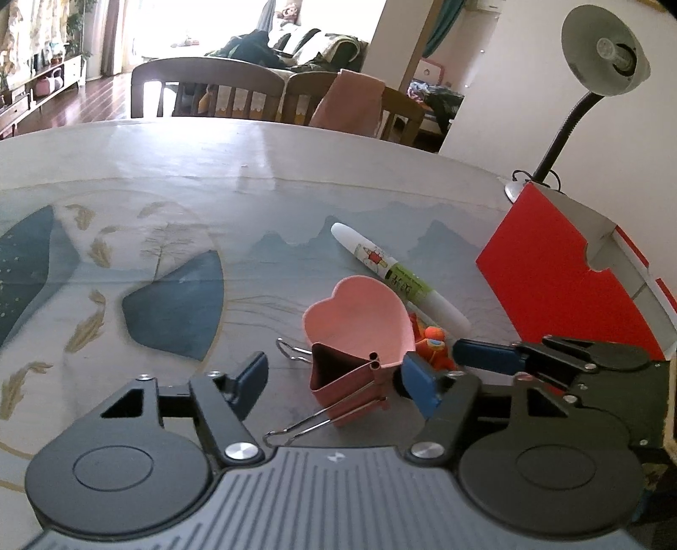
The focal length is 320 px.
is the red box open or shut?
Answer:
open
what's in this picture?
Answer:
a robot gripper is over a dining table with a few small things on it, including a pink heart-shaped dish, a binder clip and a white marker-like tube.
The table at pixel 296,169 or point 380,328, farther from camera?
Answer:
The table at pixel 296,169
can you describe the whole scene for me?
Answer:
it's a home interior seen from just behind a dark gripper, with a table covered in a pale cloth printed with blue and gold designs. small items sit in front of the gripper, and a red box and a desk lamp are off to the right. behind the table there are wooden chairs and a bright living area with a sofa.
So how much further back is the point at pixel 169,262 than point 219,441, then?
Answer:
Approx. 5.5 in
